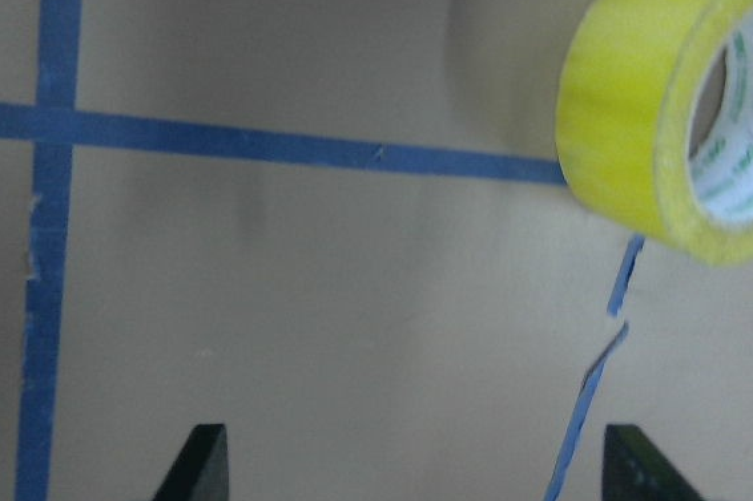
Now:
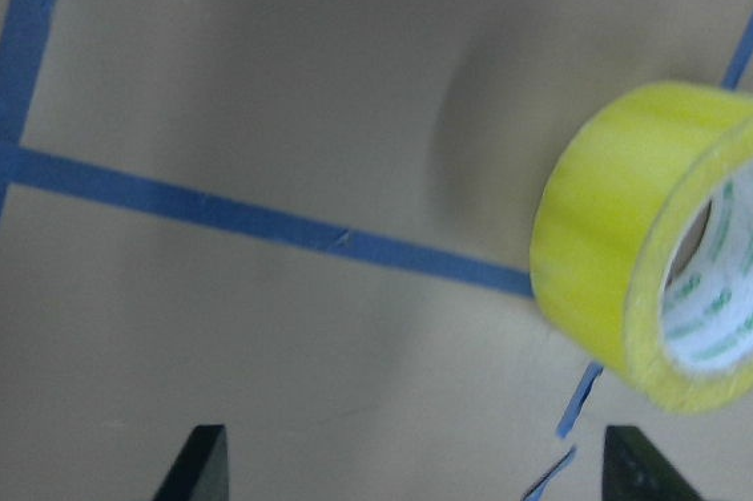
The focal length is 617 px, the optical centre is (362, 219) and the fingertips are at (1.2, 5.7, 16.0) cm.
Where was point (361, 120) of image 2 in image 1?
[376, 37]
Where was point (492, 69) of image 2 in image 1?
out of view
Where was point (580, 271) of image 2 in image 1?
[606, 147]
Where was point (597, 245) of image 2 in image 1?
[618, 117]
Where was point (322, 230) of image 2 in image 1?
[358, 148]
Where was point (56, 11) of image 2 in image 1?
out of view
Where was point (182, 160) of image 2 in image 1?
[221, 101]
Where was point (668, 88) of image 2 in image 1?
out of view
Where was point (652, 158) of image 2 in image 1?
[658, 23]
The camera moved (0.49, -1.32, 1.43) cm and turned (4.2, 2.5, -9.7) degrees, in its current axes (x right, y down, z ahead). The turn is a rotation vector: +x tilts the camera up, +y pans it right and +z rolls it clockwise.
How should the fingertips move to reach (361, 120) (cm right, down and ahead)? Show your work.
Same point in image 1: (376, 37)
Lens distortion: small
With the camera's turn undone = (376, 37) rotated by (-4.2, -2.5, 9.7) degrees = (375, 88)
Disparity in y = 88 − 120 = -32 px
Pixels from centre = 88 − 219 = -131 px
Depth = (focal length × move down − pixels from centre × move ahead) / disparity = (617 × (-1.32) − (-131) × 1.43) / (-32) = (-814.44 − (-187.33)) / (-32) = -627.11 / (-32) = 19.6 cm
Right of the camera = (x − centre x) × depth / focal length = (361 − 362) × 19.6 / 617 = 0.0 cm
Down from the camera = (y − centre y) × depth / focal length = (120 − 219) × 19.6 / 617 = -3.1 cm
From the fingertips = (right, down, depth) − fingertips = (0.0, -3.1, 19.6) − (1.2, 5.7, 16.0) = (-1.2, -8.8, 3.6) cm
Between the fingers? no
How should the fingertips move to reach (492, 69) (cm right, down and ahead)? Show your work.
Same point in image 1: out of view, so can't triangulate
Depth ≈ 20.5 cm
Right of the camera = (x − centre x) × depth / focal length = (492 − 362) × 20.5 / 617 = 4.3 cm
Down from the camera = (y − centre y) × depth / focal length = (69 − 219) × 20.5 / 617 = -5.0 cm
From the fingertips = (right, down, depth) − fingertips = (4.3, -5.0, 20.5) − (1.2, 5.7, 16.0) = (3.1, -10.7, 4.5) cm
Between the fingers? no
